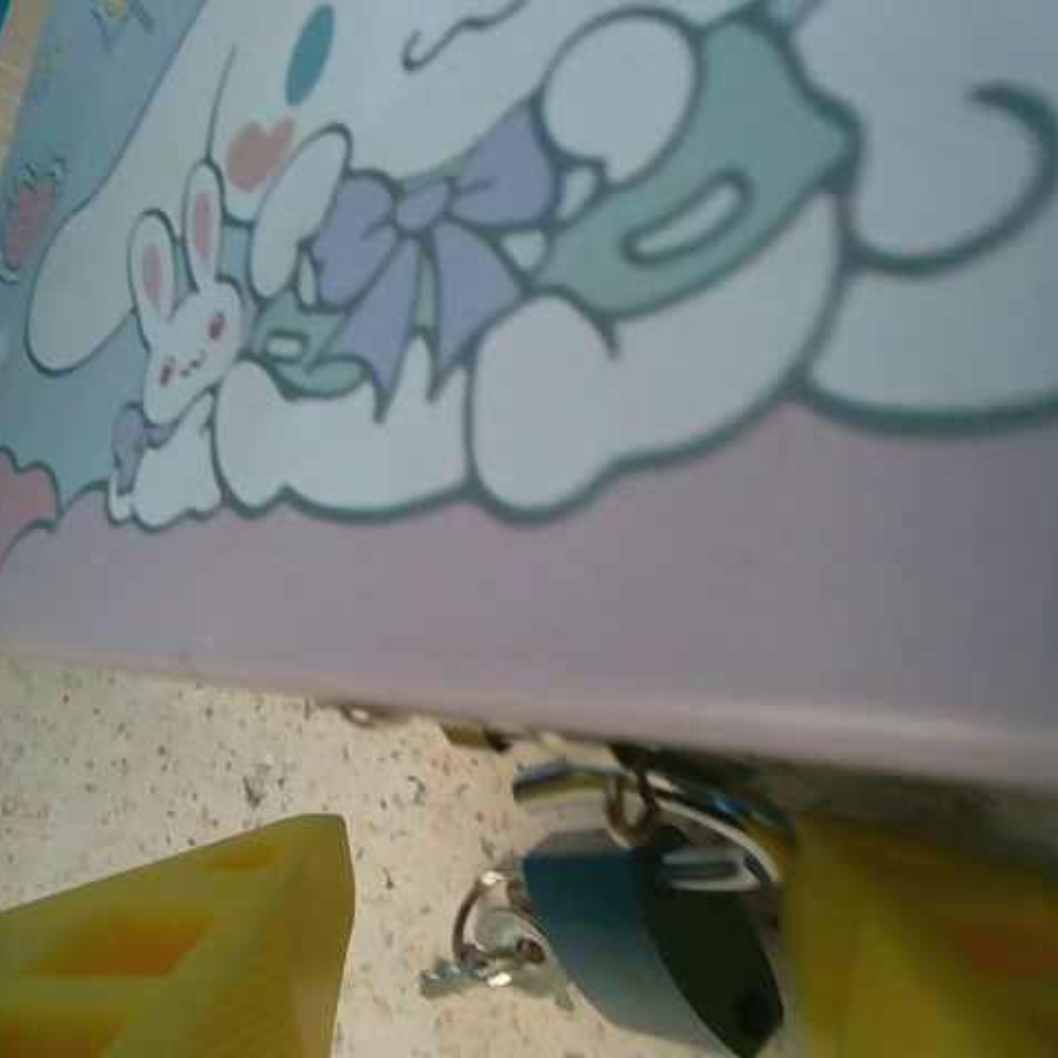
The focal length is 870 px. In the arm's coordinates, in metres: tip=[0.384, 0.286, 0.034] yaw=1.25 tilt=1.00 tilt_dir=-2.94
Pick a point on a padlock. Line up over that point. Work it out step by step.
Padlock: pixel (649, 957)
Spot straight below the gripper: (586, 858)
Error right in the picture: about 0.007 m
Error up in the picture: about -0.009 m
Picture right, in the arm's axes = (cos(yaw), sin(yaw)) = (cos(1.25), sin(1.25)) = (0.315, 0.949)
Picture up, in the arm's axes = (-sin(yaw), cos(yaw)) = (-0.949, 0.315)
Move = error right * picture right + error up * picture up = 0.007 * (0.315, 0.949) + (-0.009) * (-0.949, 0.315) = (0.011, 0.004) m
New position = tip + move = (0.384, 0.286) + (0.011, 0.004) = (0.395, 0.290) m
Length of the move = sqrt(0.011^2 + 0.004^2) = 0.012 m
Already lined up (within 0.02 m)? 0.012 < 0.02, so yes
